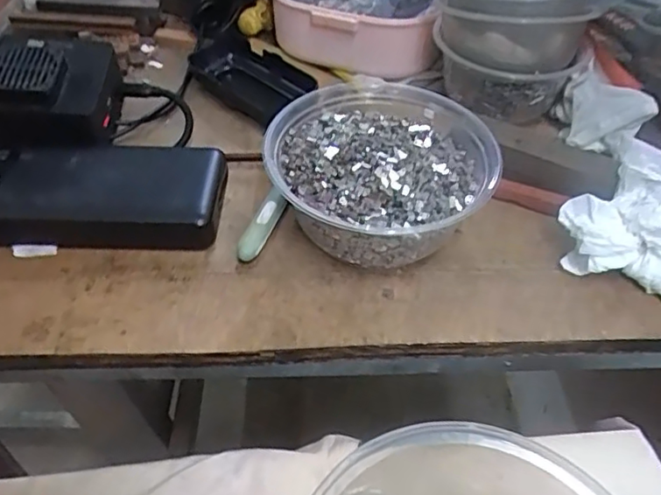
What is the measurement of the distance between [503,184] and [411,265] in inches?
3.78

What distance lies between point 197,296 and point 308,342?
0.072 m

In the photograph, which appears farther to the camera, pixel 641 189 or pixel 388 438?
pixel 641 189

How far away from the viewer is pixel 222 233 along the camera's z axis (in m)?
0.380

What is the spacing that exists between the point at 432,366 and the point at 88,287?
21.4 cm

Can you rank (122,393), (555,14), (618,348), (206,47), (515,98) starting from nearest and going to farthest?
(618,348) → (555,14) → (515,98) → (206,47) → (122,393)

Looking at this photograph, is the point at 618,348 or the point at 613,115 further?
the point at 613,115

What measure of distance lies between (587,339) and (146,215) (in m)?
0.265

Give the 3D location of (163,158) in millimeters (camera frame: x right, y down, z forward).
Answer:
(-110, -58, 399)

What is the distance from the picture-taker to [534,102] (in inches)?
17.38

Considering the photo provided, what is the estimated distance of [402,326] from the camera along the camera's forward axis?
337 mm

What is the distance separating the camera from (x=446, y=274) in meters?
0.362

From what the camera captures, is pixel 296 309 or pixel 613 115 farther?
pixel 613 115

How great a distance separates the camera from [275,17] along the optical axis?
1.767 ft

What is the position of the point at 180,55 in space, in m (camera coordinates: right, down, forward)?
(-0.132, -0.169, 0.534)

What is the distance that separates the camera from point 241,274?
0.360 meters

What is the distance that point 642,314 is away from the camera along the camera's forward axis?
342 mm

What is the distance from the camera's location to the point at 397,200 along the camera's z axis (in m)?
0.331

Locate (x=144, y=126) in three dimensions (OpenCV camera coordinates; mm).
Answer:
(-142, -93, 464)

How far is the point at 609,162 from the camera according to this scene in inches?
15.41

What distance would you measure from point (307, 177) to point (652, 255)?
207mm

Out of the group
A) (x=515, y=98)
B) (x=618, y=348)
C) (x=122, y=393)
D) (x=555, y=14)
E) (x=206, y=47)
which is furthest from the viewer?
(x=122, y=393)

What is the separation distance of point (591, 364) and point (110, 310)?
29.4 cm
